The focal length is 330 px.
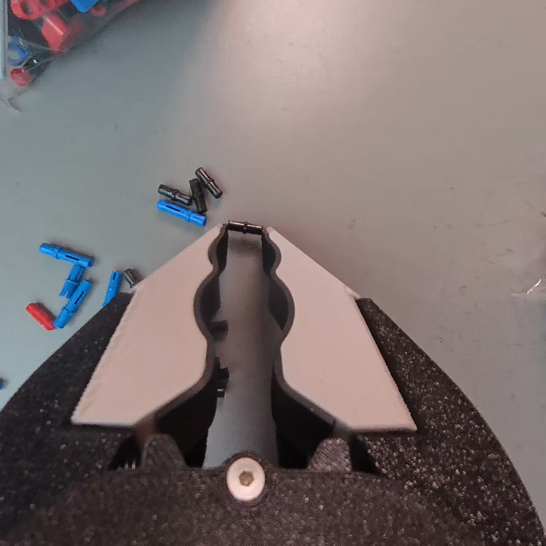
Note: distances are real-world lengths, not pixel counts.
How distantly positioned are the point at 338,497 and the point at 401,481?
0.013 m

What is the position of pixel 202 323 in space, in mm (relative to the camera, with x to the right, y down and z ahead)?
(-21, 14, 93)

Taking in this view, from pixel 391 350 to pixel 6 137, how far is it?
0.193 metres

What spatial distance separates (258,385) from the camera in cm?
15.2

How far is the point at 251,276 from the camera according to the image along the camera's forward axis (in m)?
0.156

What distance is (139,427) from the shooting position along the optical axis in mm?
61

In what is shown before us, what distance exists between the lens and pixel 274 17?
0.169 meters

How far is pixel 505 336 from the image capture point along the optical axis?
0.538 ft

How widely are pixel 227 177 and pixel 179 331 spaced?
0.326 ft

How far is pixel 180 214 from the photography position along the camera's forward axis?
152 millimetres

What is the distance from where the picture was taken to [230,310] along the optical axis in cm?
15.4

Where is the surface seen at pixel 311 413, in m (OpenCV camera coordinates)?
(0.007, 0.028, 0.069)

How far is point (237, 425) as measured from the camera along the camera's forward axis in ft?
0.492

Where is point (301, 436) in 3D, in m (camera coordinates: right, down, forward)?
(0.006, 0.036, 0.075)

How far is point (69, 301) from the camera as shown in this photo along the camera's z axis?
14.3 centimetres
